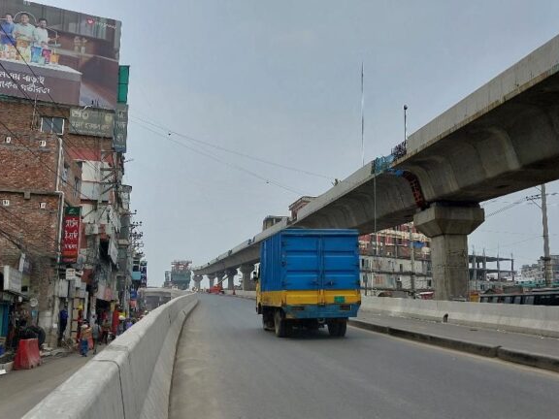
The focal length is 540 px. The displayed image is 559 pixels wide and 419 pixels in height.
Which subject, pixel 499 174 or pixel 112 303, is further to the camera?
pixel 112 303

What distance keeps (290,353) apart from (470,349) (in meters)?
4.32

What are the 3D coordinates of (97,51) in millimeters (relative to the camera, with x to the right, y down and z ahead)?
(-18936, -16422, 56318)

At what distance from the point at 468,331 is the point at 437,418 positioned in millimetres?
12436

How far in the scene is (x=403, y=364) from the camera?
10411 millimetres

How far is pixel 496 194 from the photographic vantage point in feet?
84.1

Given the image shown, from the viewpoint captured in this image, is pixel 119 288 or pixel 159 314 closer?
pixel 159 314

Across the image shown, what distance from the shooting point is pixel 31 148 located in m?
32.0

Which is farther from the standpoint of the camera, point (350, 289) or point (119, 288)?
point (119, 288)

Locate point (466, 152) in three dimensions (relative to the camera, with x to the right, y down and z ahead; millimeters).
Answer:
(8233, -2498, 23569)

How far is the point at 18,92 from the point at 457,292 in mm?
39114

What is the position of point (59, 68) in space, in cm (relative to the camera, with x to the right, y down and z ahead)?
(-2149, -1381, 5295)

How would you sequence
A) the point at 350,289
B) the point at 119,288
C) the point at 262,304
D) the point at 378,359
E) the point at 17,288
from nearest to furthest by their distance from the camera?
the point at 378,359 → the point at 350,289 → the point at 262,304 → the point at 17,288 → the point at 119,288

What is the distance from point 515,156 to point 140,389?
19.0m

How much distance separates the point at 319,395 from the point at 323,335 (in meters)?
9.56

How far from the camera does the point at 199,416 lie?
657 centimetres

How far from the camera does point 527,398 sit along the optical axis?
24.0ft

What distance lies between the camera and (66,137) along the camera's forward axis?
46745mm

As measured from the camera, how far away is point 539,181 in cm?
2304

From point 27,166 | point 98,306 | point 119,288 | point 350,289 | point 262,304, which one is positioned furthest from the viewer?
point 119,288

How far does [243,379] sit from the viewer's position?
29.4 ft

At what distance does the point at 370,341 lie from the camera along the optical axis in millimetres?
14878

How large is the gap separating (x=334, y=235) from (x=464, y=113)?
27.8 feet
